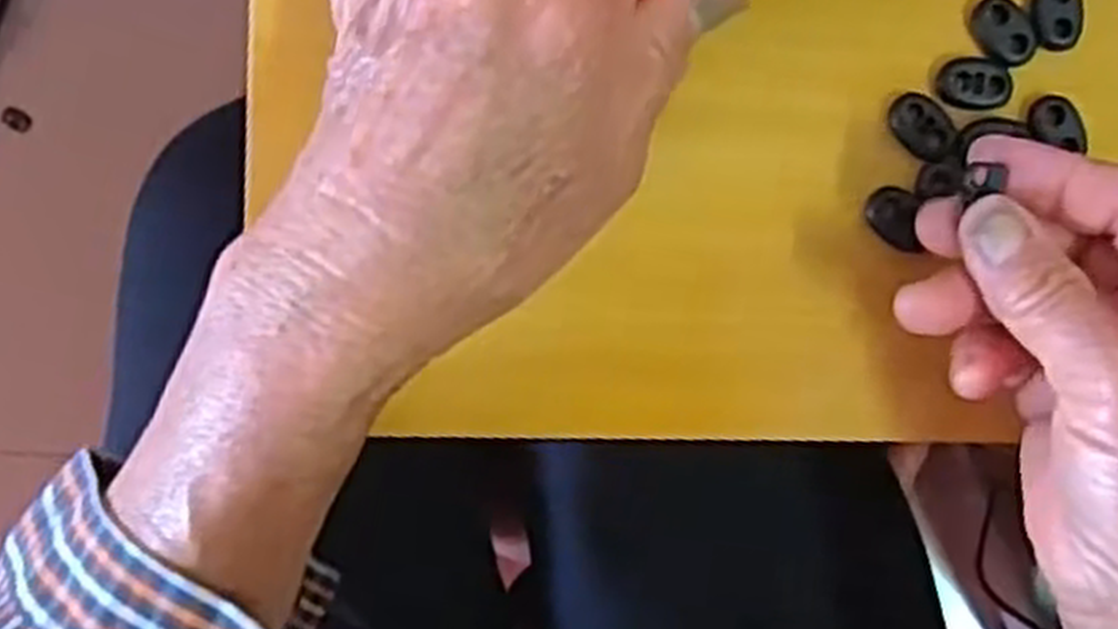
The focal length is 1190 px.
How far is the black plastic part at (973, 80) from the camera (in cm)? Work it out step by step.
Opposite edges: (934, 83), (1013, 83)
Real size ≈ 2.3 cm
Apparent size = 1013 - 934 = 79 px
Depth = focal length · real size / apparent size = 1190 · 2.3 / 79 = 34.6 cm
